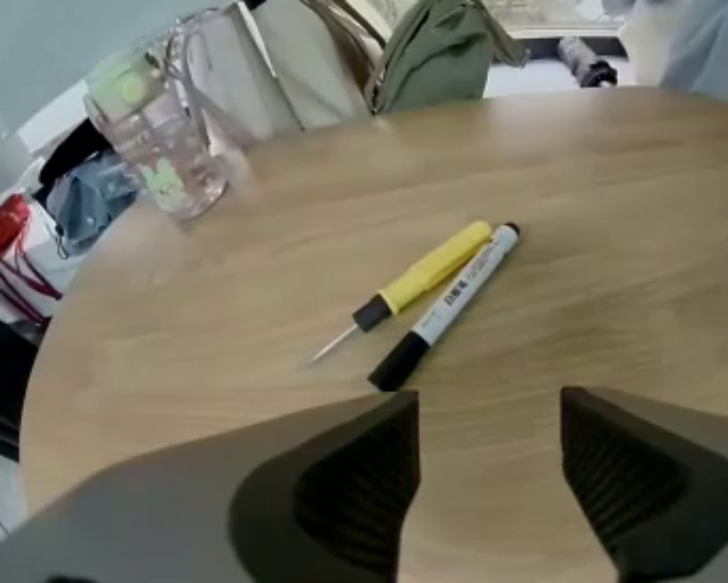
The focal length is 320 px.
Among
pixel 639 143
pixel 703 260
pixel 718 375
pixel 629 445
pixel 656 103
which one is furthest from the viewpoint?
pixel 656 103

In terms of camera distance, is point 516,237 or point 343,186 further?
point 343,186

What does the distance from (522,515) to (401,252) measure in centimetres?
18.9

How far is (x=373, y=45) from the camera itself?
46.4 cm

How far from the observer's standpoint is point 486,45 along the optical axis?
0.991 feet

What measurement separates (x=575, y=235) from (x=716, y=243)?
0.121 metres

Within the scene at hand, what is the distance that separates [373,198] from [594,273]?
202mm

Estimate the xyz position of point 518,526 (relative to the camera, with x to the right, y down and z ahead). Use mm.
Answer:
(64, 120, 132)

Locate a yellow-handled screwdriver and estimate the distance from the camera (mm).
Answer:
[426,269], 212 mm

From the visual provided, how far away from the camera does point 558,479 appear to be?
0.440 ft

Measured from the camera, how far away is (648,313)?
0.151 meters

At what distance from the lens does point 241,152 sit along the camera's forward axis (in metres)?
0.441

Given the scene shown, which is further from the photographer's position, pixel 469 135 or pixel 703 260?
pixel 469 135

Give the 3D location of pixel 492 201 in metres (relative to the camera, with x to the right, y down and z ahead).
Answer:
(0.104, -0.075, 0.245)

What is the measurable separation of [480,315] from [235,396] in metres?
0.173

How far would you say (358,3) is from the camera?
0.639m

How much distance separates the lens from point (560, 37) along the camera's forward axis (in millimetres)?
468

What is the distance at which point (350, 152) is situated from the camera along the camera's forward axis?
1.160 feet
